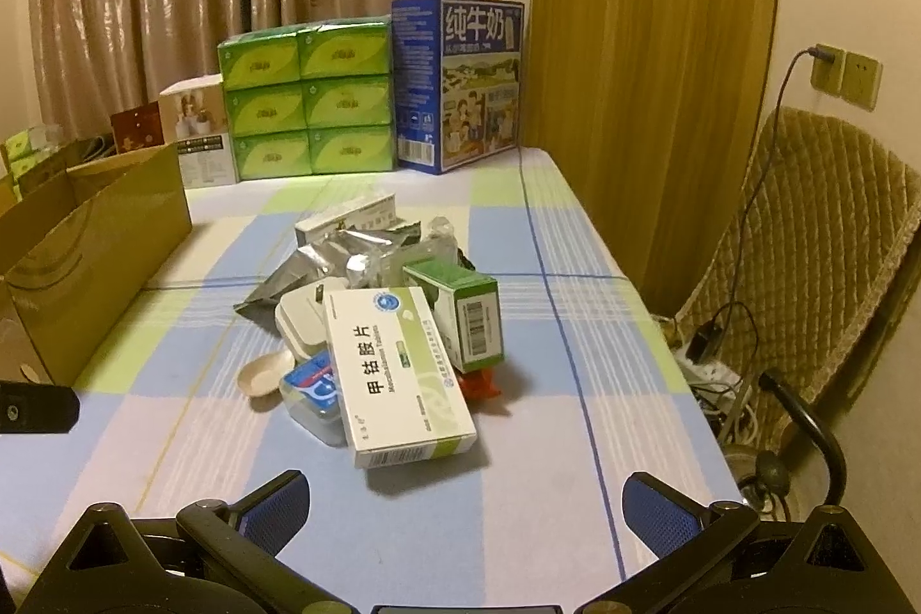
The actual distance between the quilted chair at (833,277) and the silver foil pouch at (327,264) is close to 715 mm.
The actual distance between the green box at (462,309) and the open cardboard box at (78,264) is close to 372 mm.
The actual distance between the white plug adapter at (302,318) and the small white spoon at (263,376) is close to 55 mm.
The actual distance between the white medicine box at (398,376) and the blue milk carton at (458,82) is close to 555 mm.
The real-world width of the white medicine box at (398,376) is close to 73 mm.
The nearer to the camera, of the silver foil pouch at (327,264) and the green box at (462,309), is the green box.
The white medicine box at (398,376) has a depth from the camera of 287 mm.
